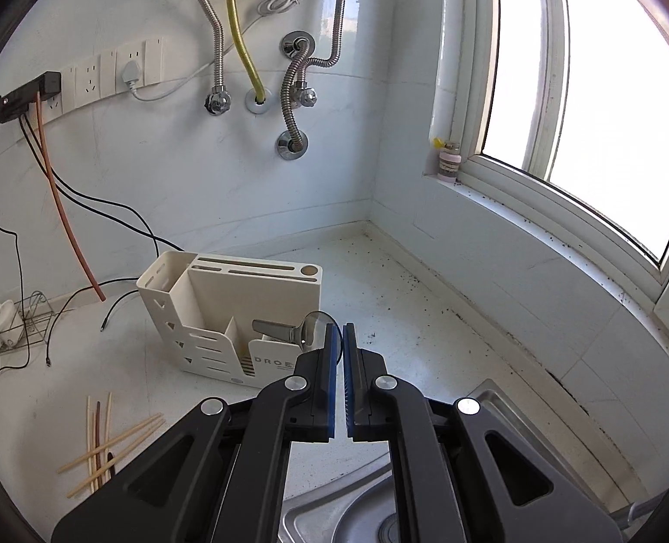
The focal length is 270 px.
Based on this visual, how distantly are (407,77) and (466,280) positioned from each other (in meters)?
0.43

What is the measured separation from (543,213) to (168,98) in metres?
0.67

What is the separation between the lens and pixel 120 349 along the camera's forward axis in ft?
1.13

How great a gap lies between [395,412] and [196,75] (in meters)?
0.51

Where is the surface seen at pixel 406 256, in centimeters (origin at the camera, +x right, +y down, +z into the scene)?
(16.2, -3.3, 59.2)

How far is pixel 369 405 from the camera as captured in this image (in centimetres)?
7.3

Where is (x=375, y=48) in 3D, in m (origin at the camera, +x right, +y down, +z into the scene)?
(0.086, -0.478, 0.418)

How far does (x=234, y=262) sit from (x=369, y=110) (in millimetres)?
452

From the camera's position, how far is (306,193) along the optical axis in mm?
568

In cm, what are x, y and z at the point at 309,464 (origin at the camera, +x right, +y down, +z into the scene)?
(-3.1, 23.2, 25.9)

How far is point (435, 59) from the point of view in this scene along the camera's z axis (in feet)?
1.17

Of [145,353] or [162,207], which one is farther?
[162,207]

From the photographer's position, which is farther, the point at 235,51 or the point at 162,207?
the point at 162,207

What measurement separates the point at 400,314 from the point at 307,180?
1.105 feet

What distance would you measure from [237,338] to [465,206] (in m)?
0.42

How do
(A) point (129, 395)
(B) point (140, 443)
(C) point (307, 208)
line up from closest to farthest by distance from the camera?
(B) point (140, 443)
(A) point (129, 395)
(C) point (307, 208)

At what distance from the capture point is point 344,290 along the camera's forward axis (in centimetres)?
52.4

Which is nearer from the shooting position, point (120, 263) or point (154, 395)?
point (154, 395)

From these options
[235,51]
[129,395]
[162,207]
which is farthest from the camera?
[162,207]

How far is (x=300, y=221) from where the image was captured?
60.3 cm

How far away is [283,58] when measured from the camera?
36.5 centimetres

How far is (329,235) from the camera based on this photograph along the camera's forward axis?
2.163 feet

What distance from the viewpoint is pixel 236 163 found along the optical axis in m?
0.45
